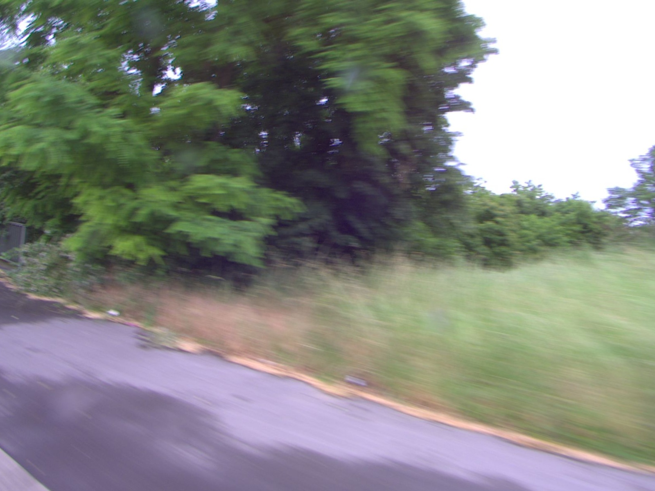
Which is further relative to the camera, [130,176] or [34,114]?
[130,176]

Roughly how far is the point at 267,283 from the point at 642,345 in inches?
195

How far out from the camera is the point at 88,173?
571 centimetres

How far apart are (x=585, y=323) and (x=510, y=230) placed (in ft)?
29.2

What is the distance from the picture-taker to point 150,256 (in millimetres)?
6616

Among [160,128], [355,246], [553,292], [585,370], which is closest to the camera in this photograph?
[585,370]

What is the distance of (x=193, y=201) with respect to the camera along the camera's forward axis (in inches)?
252

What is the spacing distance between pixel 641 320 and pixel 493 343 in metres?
2.96

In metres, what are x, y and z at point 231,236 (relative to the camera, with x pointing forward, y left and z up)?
(5.06, 1.22, 0.11)

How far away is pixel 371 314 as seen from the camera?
214 inches

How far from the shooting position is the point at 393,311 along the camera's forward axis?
5943mm

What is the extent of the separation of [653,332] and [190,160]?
6673mm

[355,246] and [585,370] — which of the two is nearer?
[585,370]

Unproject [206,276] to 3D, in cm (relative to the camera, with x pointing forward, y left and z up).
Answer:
(685, 209, -52)

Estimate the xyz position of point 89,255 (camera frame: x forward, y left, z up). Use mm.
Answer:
(6688, 4073, -158)

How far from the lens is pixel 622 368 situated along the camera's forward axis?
4.44m

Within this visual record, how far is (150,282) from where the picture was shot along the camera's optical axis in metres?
6.32

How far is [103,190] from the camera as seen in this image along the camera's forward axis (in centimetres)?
606

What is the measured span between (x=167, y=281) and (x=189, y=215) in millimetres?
1171

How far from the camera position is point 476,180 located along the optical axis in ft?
29.1

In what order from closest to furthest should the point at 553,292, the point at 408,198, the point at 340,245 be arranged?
1. the point at 553,292
2. the point at 340,245
3. the point at 408,198

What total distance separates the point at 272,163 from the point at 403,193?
3.00m
